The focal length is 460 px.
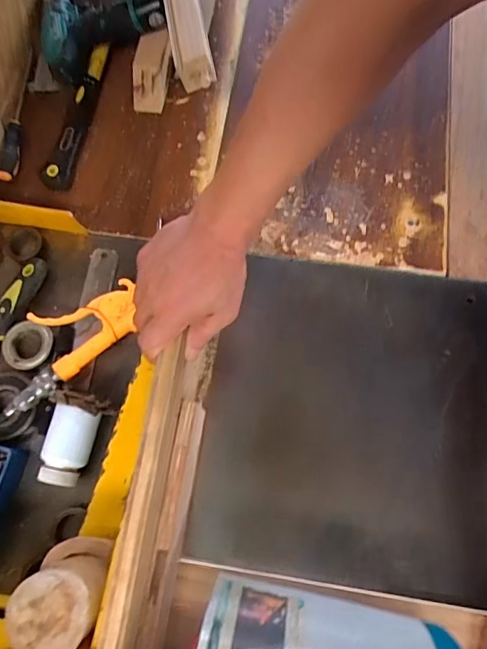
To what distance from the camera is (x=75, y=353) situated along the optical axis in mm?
526

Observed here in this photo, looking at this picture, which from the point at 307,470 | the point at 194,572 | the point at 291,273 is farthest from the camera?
the point at 291,273

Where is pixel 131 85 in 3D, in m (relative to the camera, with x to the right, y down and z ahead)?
(-0.162, -0.345, 0.661)

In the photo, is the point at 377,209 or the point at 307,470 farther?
the point at 377,209

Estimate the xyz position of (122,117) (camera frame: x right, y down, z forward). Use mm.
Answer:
(-176, -302, 668)

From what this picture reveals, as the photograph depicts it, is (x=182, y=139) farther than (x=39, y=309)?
Yes

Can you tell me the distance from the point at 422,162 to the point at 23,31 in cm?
61.3

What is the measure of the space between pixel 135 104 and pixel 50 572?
60.2cm

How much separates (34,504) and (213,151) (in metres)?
0.498

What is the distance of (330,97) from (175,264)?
17.5 centimetres

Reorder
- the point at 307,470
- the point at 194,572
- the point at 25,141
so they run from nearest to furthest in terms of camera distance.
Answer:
the point at 194,572, the point at 307,470, the point at 25,141

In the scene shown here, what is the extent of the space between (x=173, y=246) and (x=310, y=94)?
160 mm

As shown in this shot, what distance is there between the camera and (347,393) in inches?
21.85

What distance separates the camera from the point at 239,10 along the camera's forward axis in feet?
2.587

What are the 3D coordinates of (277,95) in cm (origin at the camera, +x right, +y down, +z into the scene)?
(2.5, -16.9, 33.8)

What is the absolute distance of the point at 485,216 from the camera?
61.5 cm

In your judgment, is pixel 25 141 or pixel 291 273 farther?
pixel 25 141

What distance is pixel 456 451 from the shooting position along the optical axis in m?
0.522

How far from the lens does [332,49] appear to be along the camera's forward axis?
0.303 m

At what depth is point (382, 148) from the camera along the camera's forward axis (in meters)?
0.649

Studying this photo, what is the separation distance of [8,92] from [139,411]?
0.515m

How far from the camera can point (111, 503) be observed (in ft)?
1.498

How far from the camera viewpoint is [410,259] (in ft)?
1.922
